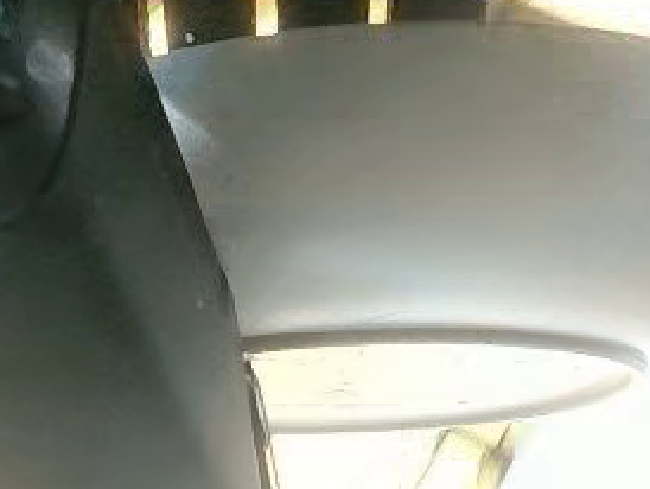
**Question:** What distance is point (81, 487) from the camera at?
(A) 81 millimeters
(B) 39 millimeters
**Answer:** (A)

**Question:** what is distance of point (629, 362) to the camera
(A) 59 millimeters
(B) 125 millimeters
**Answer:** (B)

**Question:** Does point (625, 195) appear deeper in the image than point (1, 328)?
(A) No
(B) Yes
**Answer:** (B)

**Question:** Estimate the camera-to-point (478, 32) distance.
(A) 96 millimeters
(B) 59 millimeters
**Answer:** (A)

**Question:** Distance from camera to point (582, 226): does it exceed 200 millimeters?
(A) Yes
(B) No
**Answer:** (B)

